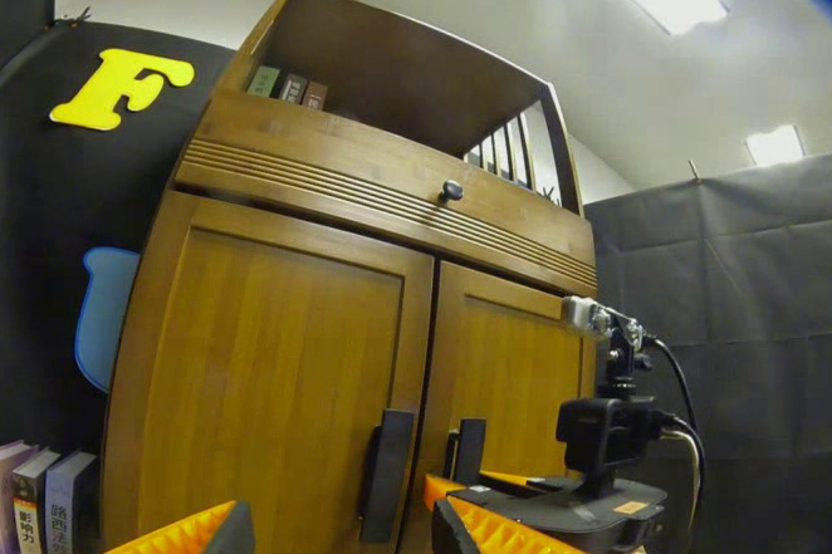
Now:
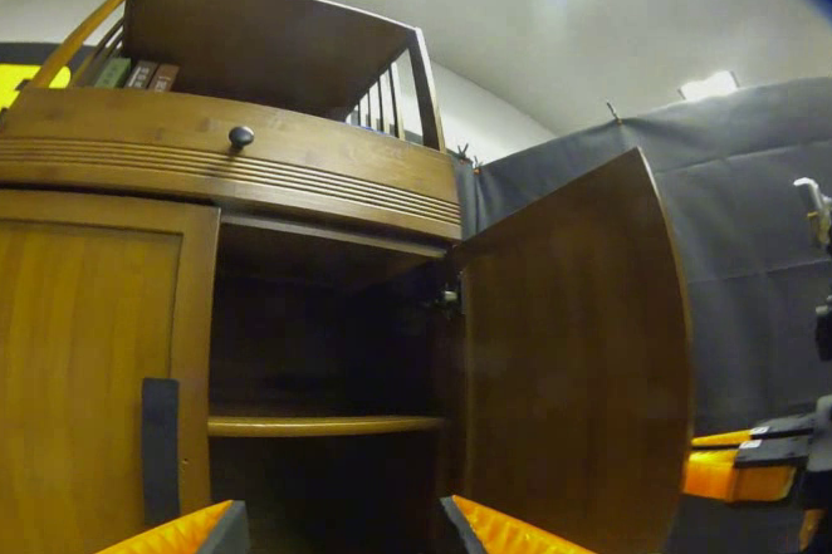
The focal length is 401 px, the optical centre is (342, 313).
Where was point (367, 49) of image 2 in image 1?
[502, 97]
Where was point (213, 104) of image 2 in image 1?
[417, 150]
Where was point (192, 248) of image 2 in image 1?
[413, 291]
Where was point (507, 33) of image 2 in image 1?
[594, 76]
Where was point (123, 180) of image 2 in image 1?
[351, 215]
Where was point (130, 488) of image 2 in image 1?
[336, 512]
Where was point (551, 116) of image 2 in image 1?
[626, 163]
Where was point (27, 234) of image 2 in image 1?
[248, 254]
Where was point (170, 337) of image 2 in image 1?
[391, 371]
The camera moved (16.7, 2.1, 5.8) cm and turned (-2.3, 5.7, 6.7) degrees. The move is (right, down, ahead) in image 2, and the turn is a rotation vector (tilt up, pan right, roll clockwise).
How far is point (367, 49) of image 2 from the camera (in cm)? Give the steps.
In image 1: (502, 97)
Lens distortion: too large to triangulate
Estimated depth ≈ 68.9 cm
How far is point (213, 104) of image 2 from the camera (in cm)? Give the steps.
In image 1: (417, 150)
Lens distortion: too large to triangulate
Estimated depth ≈ 38.5 cm
